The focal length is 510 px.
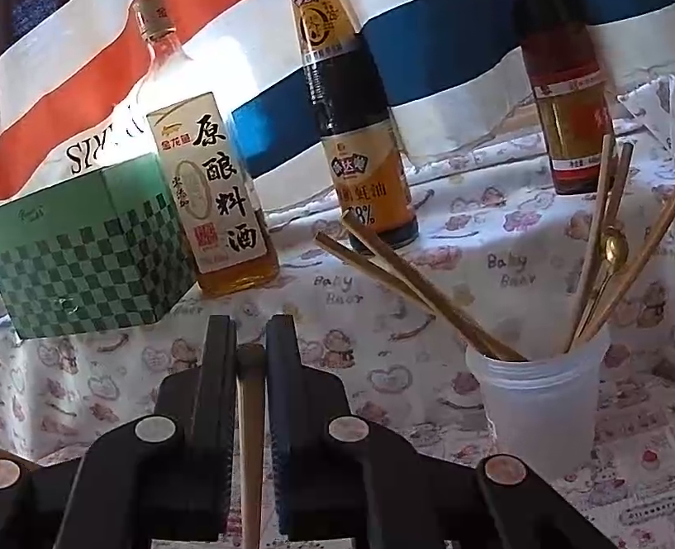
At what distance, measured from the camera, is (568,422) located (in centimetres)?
29.1

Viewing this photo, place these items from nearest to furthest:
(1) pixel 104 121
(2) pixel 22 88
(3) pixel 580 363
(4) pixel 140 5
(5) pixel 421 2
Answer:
(3) pixel 580 363 → (5) pixel 421 2 → (4) pixel 140 5 → (2) pixel 22 88 → (1) pixel 104 121

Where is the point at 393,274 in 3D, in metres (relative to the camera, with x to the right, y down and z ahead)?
(0.034, 0.000, 0.308)

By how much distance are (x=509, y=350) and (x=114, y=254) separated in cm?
30.0

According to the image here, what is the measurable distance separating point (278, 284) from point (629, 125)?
36.5cm

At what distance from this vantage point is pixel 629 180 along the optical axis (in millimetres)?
358

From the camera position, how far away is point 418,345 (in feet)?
1.268

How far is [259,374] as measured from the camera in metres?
0.113

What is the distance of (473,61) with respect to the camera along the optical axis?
1.058 ft

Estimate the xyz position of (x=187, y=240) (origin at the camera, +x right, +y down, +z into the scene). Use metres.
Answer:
(-0.120, -0.027, 0.396)

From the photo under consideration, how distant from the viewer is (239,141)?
42.6 cm

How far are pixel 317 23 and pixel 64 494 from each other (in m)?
0.359

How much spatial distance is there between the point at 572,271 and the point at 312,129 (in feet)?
0.798

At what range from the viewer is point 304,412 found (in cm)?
8.9

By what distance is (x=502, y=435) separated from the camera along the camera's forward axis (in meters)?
0.314

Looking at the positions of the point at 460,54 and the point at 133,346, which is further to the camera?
the point at 133,346

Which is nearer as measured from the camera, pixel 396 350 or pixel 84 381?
pixel 396 350
